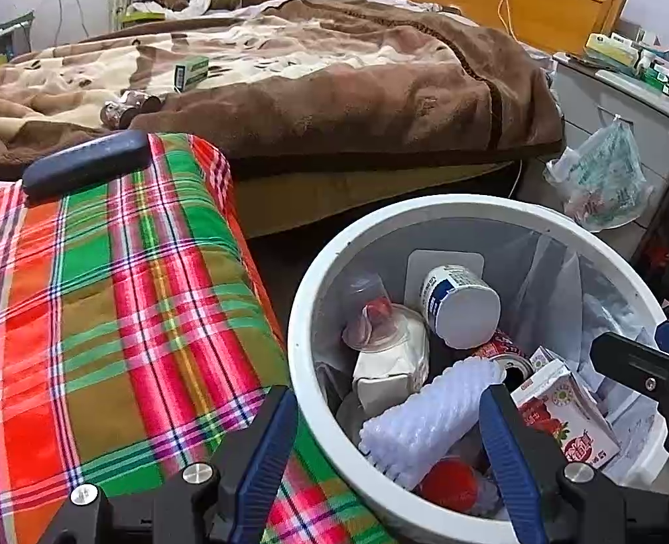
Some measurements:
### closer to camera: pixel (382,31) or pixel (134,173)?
Pixel (134,173).

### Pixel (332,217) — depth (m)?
0.862 m.

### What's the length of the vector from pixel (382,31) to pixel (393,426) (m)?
1.229 m.

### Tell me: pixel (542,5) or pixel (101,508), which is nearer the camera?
Pixel (101,508).

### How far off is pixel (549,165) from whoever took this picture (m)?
0.886 m.

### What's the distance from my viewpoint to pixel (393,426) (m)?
0.168 m.

